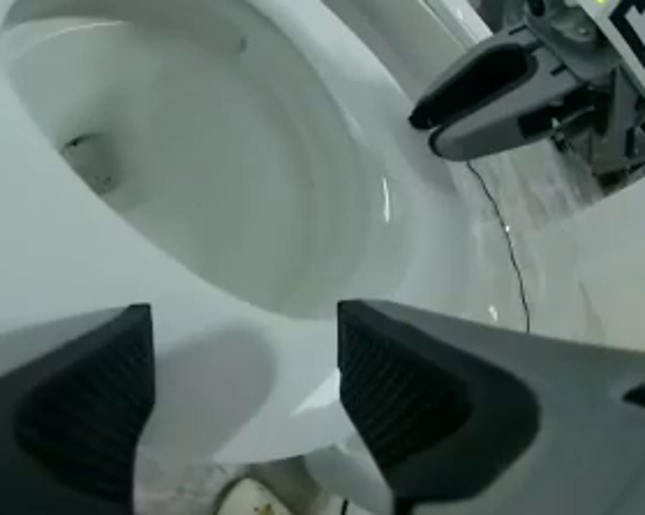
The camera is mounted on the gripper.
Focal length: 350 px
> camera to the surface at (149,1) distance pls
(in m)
Estimated at 0.236 meters.
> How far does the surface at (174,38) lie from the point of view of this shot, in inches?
Close to 11.4 inches.
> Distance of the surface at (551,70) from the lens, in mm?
Close to 186 millimeters.
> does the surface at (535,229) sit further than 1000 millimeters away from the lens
yes
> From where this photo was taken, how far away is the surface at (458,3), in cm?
That's 91.7 centimeters.
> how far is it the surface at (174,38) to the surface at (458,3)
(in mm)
Somewhere around 1043 millimeters.
